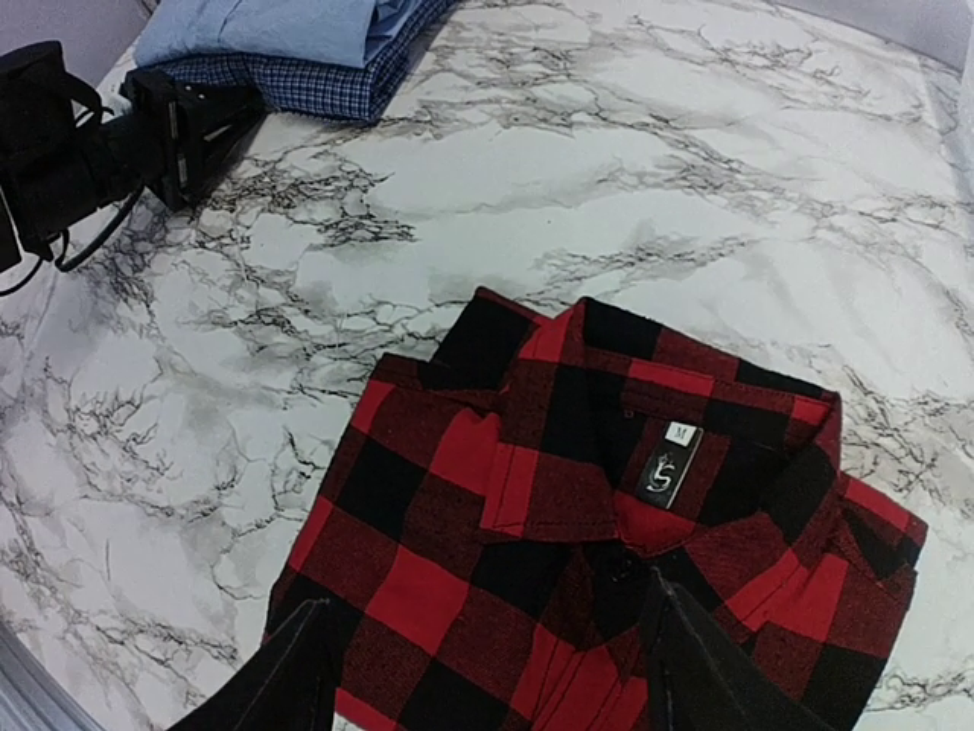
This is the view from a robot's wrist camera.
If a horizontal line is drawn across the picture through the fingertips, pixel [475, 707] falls below it.
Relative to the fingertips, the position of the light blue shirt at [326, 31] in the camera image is higher.
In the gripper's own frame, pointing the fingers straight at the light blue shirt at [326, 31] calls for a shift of 10 cm to the left and 16 cm up.
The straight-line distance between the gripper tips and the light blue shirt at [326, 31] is 35 cm.
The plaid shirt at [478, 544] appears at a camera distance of 21 cm.
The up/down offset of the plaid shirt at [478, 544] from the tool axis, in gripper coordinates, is 7 cm down.
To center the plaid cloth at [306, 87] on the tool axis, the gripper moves 12 cm to the left and 12 cm up.
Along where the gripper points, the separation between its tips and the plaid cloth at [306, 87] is 32 cm.
